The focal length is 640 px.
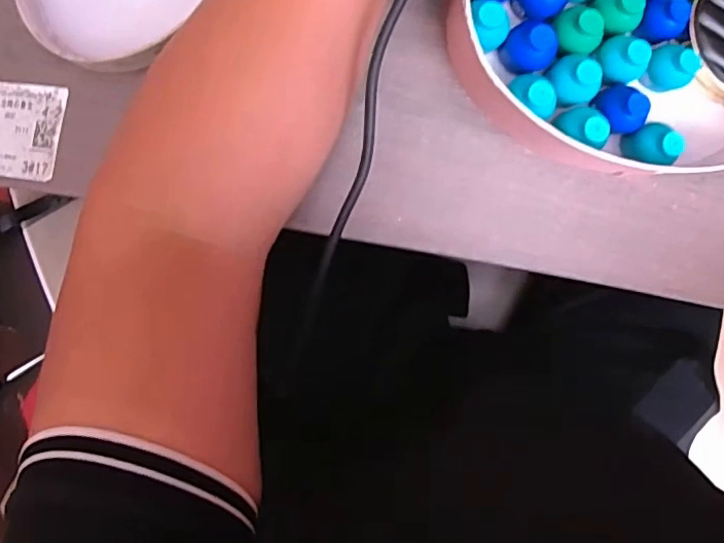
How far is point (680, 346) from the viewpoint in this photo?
46.1 cm

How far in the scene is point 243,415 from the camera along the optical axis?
23.5 centimetres

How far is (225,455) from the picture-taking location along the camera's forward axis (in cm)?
20.8

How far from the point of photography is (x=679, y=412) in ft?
1.484

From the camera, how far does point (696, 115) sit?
0.326 m

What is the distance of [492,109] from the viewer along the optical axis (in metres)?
0.319
